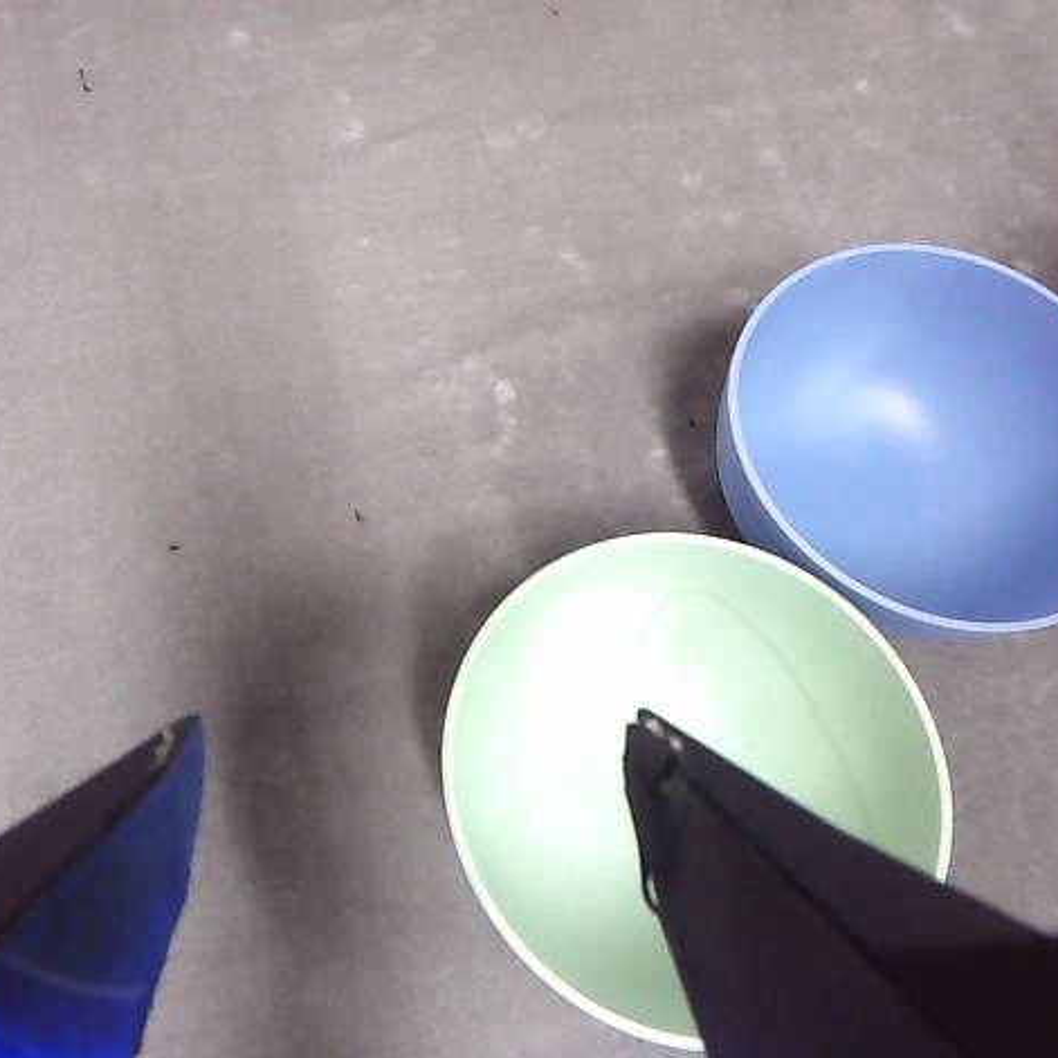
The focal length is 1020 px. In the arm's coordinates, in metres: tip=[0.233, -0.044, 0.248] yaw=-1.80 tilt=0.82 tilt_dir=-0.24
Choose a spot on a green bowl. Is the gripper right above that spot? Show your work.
Green bowl: at (701, 630)
Spot straight below the gripper: (406, 936)
Gap right in the picture ≈ 0.104 m
Gap up in the picture ≈ 0.097 m
Picture right, in the arm's axes = (cos(yaw), sin(yaw)) = (cos(-1.80), sin(-1.80)) = (-0.227, -0.974)
Picture up, in the arm's axes = (-sin(yaw), cos(yaw)) = (0.974, -0.227)
Move = gap right · picture right + gap up · picture up = 0.104 · (-0.227, -0.974) + 0.097 · (0.974, -0.227) = (0.071, -0.123) m
Goal = tip + move = (0.233, -0.044) + (0.071, -0.123) = (0.304, -0.167) m
Distance to move = √(0.071² + (-0.123)²) = 0.142 m
Lined up (within 0.02 m)? 0.142 ≥ 0.02, so no
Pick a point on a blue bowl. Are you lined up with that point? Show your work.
Blue bowl: at (922, 405)
Spot straight below the gripper: (406, 936)
Gap right in the picture ≈ 0.211 m
Gap up in the picture ≈ 0.202 m
Picture right, in the arm's axes = (cos(yaw), sin(yaw)) = (cos(-1.80), sin(-1.80)) = (-0.227, -0.974)
Picture up, in the arm's axes = (-sin(yaw), cos(yaw)) = (0.974, -0.227)
Move = gap right · picture right + gap up · picture up = 0.211 · (-0.227, -0.974) + 0.202 · (0.974, -0.227) = (0.149, -0.251) m
Goal = tip + move = (0.233, -0.044) + (0.149, -0.251) = (0.382, -0.295) m
Distance to move = √(0.149² + (-0.251)²) = 0.292 m
Lined up (within 0.02 m)? 0.292 ≥ 0.02, so no
